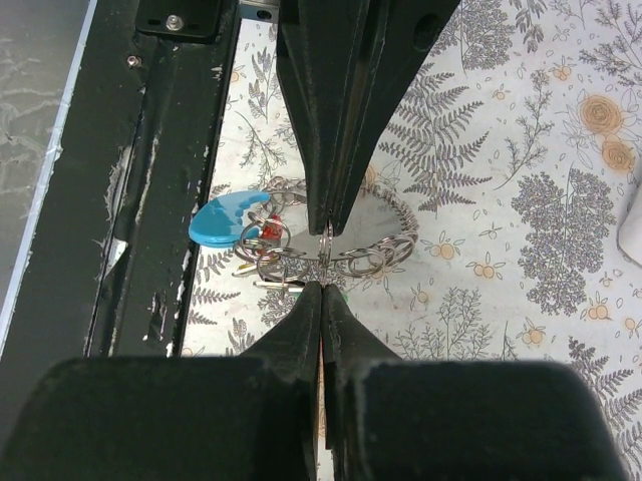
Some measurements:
Query: Estimate how far from the lens point (117, 28) is. Give it in centimetres.
Result: 34.1cm
Query: How far is point (153, 313) from me, looking through this camera? Give it in centimetres.
Result: 29.2cm
Query: What distance is point (259, 102) from the camera at? Give it in centimetres.
Result: 33.5cm
Query: What distance separates point (456, 267) from the camera? Give it in centimetres.
Result: 31.2cm
Query: how far away is point (257, 76) from the camera in this shot
Give it in centimetres.
Result: 34.1cm
Query: How far off is point (619, 400) from whoever took this picture? Give it in centimetres.
Result: 29.4cm
